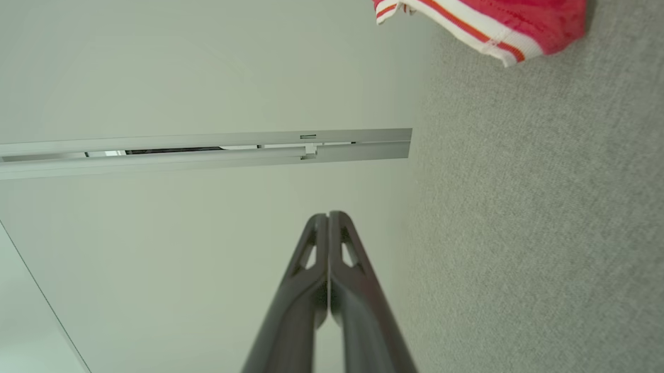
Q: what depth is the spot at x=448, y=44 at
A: 294mm
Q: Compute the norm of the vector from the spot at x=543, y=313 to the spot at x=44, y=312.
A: 1300mm
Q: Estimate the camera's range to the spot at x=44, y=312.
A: 986mm
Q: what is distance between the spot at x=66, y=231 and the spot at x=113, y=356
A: 535mm
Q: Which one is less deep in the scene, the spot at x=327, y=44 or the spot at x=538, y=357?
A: the spot at x=538, y=357
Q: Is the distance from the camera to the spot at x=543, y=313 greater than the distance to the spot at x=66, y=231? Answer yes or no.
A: no
